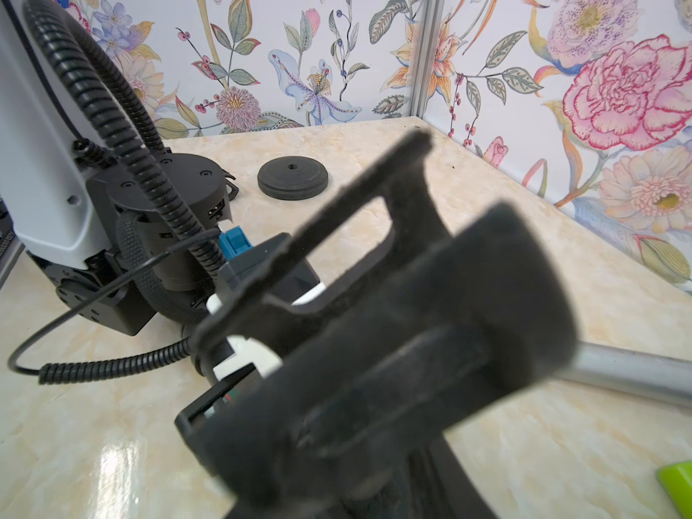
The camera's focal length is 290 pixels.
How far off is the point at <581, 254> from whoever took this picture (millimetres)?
376 millimetres.
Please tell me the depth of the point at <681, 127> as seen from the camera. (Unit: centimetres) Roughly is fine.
33 centimetres.
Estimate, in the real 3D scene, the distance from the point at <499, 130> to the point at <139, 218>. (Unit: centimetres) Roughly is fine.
62 centimetres.
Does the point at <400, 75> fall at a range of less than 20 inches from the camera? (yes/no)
No.
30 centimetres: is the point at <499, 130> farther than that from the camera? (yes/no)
Yes.
